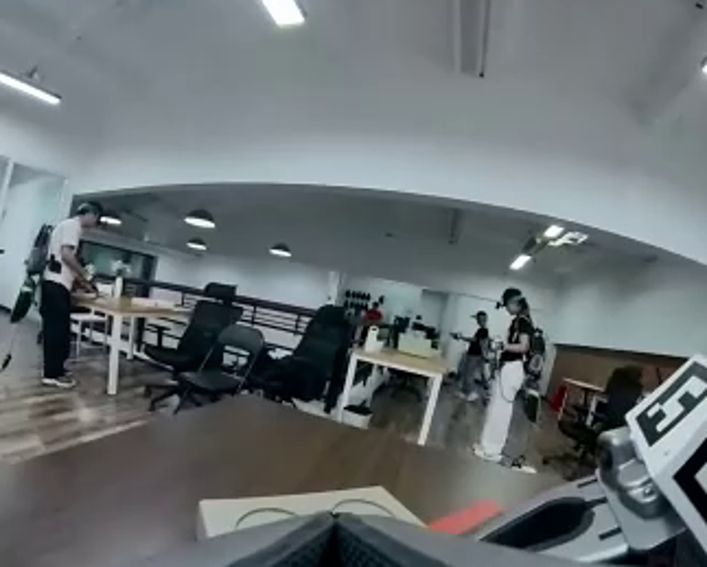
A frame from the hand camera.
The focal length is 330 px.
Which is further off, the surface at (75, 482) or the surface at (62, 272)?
the surface at (62, 272)
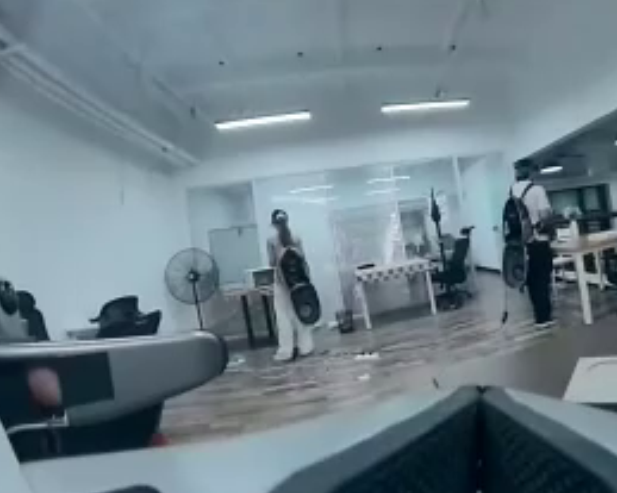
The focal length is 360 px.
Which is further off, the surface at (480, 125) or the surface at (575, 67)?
the surface at (480, 125)
